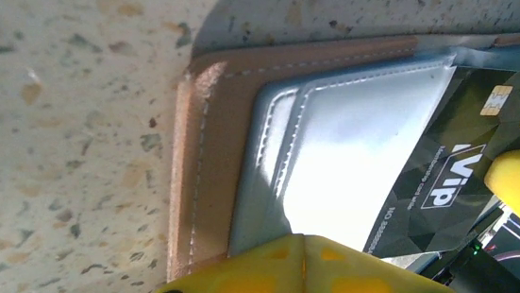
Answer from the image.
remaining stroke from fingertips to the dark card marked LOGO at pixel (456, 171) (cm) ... 4
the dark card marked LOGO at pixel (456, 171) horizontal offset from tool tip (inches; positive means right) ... +2
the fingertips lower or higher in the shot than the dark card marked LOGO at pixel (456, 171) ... lower
